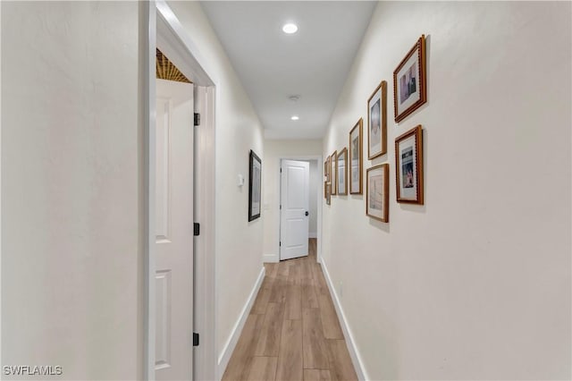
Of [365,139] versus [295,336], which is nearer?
[365,139]

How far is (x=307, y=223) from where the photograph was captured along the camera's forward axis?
6.04 metres

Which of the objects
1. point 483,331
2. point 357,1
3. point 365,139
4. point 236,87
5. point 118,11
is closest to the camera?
point 483,331

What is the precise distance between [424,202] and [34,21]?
120 cm

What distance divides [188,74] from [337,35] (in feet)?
3.51

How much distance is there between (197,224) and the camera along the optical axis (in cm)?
179

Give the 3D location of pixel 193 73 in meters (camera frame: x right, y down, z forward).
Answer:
(-0.56, -0.70, 1.65)

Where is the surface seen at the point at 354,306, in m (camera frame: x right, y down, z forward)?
(0.55, 0.94, 2.21)

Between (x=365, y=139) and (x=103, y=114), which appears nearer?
(x=103, y=114)

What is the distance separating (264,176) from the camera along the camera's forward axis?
5.49 m

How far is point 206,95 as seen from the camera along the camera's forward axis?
71.3 inches

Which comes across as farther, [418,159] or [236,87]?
[236,87]

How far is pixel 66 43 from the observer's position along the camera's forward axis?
671 mm

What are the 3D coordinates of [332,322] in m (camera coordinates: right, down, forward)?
(0.49, 1.39, 2.89)

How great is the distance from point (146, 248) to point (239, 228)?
1682 millimetres

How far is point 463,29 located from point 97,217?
3.82 feet

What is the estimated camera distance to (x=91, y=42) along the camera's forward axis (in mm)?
750

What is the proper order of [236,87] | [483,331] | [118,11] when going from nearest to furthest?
[483,331]
[118,11]
[236,87]

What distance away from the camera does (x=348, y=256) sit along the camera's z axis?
8.23ft

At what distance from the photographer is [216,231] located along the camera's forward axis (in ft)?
6.03

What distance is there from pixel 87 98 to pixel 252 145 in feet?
8.91

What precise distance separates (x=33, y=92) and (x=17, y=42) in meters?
0.10

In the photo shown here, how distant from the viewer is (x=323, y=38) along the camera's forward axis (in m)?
1.96
